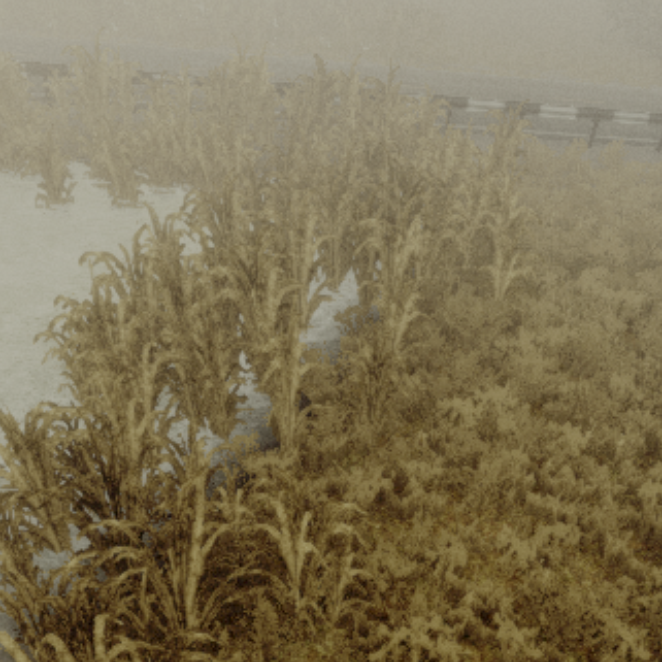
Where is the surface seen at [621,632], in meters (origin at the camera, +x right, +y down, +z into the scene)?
(2.43, 2.50, 5.06)

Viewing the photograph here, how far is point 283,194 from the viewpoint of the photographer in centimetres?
1181

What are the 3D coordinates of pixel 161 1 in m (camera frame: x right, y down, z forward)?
(-5.98, -11.56, 26.25)

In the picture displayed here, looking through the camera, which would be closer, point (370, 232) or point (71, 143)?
point (370, 232)

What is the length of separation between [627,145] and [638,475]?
14480 millimetres

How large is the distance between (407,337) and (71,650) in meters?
6.05

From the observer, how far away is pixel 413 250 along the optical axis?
9.94 meters

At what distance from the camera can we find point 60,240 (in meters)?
13.3

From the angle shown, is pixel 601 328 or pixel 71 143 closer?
pixel 601 328

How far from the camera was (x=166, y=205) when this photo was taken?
48.1 ft

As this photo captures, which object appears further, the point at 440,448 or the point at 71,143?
the point at 71,143

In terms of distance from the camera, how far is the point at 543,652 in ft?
17.3

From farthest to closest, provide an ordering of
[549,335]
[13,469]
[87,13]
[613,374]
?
[87,13], [549,335], [613,374], [13,469]

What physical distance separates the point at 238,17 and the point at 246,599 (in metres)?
26.1

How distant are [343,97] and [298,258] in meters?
7.87

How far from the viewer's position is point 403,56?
1088 inches

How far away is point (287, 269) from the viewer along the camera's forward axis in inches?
358

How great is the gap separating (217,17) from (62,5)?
5.60 m

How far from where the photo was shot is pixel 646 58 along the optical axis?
30.2m

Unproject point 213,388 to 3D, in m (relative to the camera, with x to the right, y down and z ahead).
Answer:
(-1.25, 0.67, 7.15)

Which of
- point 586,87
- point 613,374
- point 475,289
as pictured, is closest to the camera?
point 613,374

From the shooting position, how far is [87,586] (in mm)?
4327
